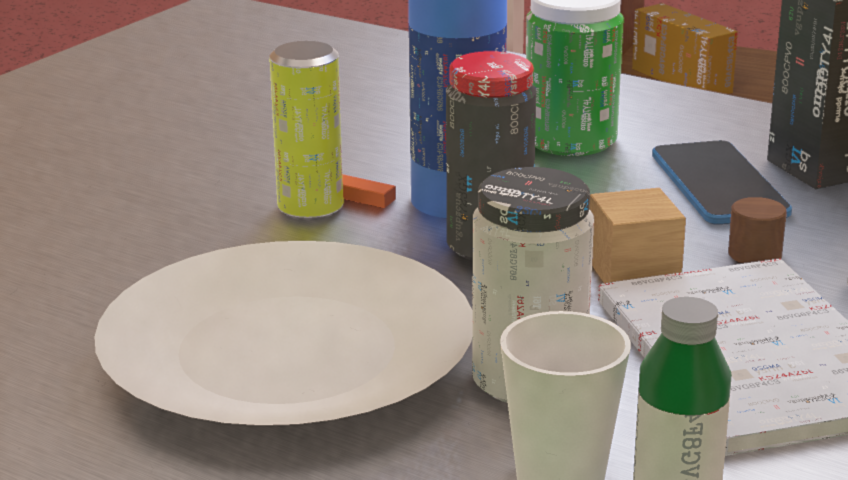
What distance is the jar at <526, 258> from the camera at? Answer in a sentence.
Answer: It's about 1.0 metres away.
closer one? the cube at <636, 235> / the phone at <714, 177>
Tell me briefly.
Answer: The cube, it seems.
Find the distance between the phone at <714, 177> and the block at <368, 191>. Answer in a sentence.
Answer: I'd say 0.3 metres.
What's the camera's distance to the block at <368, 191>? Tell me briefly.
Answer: About 1.3 metres.
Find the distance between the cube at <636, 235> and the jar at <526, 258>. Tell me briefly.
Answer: Approximately 0.2 metres.
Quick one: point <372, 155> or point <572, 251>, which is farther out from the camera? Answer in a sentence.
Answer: Point <372, 155> is more distant.
